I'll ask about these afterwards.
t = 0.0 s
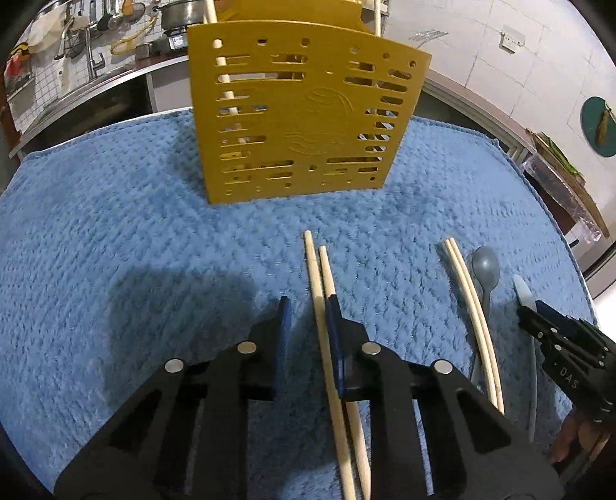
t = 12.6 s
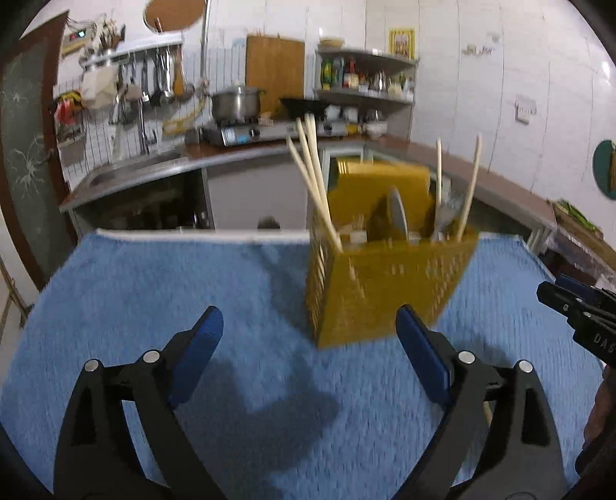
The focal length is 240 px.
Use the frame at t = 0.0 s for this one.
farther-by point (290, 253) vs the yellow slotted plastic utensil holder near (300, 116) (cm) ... 2.3
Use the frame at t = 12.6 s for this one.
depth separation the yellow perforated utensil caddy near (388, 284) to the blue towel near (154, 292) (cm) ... 8.2
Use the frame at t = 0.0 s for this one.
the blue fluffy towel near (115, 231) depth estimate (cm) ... 14.1
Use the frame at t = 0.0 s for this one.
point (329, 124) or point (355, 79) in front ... point (355, 79)
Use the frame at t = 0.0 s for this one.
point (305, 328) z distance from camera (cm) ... 12.6
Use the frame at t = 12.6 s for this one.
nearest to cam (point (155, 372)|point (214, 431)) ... point (155, 372)
